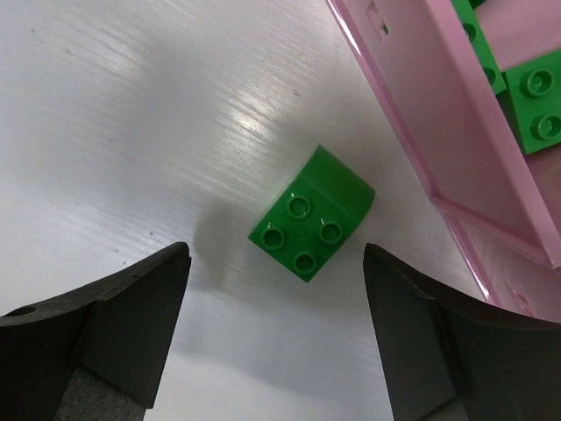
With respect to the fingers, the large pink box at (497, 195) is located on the right.
